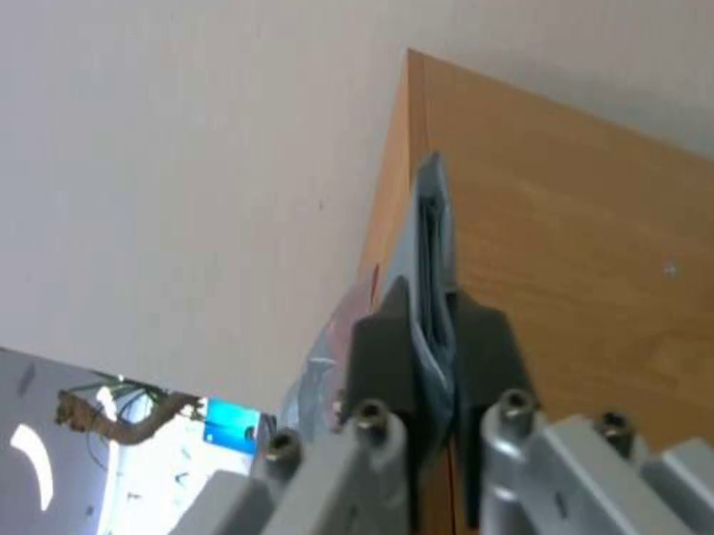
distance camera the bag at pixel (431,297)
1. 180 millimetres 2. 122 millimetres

2

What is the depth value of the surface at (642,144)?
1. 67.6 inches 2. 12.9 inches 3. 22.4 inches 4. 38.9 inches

2

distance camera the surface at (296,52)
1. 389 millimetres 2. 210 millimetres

1

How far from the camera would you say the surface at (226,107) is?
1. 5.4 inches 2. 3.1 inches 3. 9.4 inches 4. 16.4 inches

4

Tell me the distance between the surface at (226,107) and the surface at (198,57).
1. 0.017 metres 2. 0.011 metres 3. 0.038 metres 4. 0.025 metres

3

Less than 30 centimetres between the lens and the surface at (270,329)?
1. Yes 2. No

2

